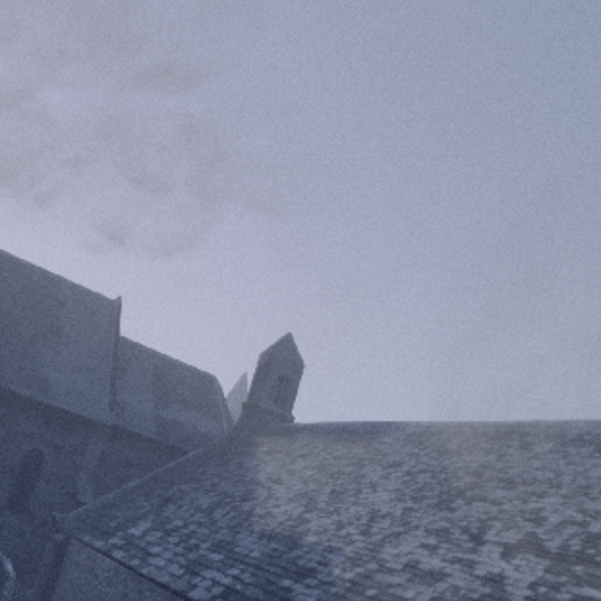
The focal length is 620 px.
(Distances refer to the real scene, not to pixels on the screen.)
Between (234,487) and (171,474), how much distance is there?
17.2 ft

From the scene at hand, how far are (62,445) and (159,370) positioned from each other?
7145 mm

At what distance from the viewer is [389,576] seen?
34.4 feet

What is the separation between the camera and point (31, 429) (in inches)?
880

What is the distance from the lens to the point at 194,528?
52.7ft

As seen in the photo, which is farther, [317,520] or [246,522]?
[246,522]

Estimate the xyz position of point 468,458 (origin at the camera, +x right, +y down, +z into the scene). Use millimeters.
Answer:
(4057, 3952, 14992)

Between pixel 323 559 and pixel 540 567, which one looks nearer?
pixel 540 567

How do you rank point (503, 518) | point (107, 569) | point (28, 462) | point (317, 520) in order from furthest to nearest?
point (28, 462) > point (107, 569) > point (317, 520) > point (503, 518)

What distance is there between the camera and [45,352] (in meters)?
24.5

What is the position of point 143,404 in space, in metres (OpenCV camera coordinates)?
(-6.96, 4.72, 26.49)

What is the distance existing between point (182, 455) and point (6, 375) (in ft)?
26.5

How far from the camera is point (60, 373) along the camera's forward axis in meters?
24.2

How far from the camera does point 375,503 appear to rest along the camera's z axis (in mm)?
13841

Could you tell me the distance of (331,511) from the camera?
14178 millimetres

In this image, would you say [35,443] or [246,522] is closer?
[246,522]

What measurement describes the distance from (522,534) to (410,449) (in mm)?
6325

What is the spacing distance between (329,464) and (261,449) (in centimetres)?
462

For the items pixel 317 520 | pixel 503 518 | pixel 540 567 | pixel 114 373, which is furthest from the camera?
pixel 114 373

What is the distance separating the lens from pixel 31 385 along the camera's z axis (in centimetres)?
2276

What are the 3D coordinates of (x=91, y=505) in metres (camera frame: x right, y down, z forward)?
(-7.76, 7.62, 21.35)

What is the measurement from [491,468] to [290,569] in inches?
205

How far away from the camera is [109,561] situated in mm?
16616
